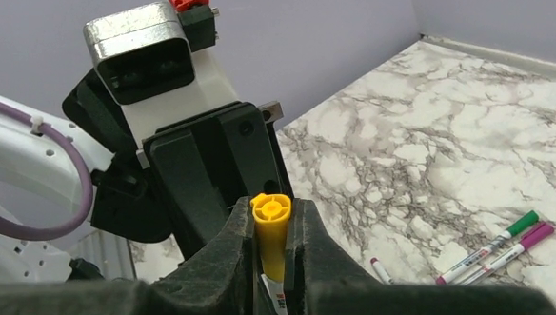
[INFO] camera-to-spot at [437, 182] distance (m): 0.554
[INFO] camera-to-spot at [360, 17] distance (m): 0.839
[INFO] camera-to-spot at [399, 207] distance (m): 0.548
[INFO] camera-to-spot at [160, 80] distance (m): 0.204
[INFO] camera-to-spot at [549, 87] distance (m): 0.604
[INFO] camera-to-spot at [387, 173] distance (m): 0.605
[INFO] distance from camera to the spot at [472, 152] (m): 0.567
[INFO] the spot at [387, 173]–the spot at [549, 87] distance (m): 0.284
